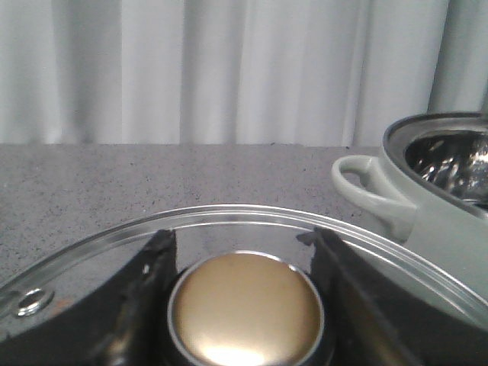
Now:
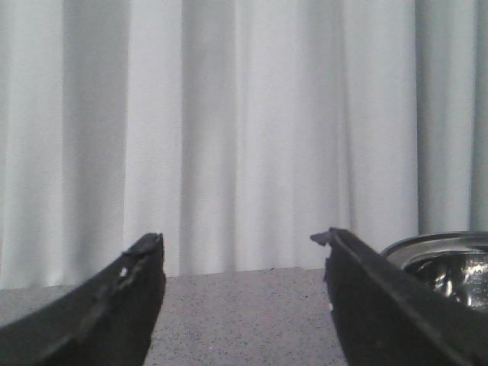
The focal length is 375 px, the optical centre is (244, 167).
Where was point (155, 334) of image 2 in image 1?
[156, 192]
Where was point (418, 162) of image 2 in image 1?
[441, 41]
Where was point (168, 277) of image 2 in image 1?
[169, 145]
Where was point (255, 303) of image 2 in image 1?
[254, 172]
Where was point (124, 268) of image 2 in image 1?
on the gripper
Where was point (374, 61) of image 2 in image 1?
out of view
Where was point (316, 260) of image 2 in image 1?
[317, 138]
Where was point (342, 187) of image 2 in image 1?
[356, 63]
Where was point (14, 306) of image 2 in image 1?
[14, 158]
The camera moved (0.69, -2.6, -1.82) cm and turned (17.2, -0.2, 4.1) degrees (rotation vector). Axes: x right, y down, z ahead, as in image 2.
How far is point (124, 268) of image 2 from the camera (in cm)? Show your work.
Same point in image 1: it moves with the camera, so can't triangulate
Estimated depth ~ 8.7 cm
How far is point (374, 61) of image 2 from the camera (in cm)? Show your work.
Same point in image 1: out of view, so can't triangulate
Estimated depth ~ 61.7 cm
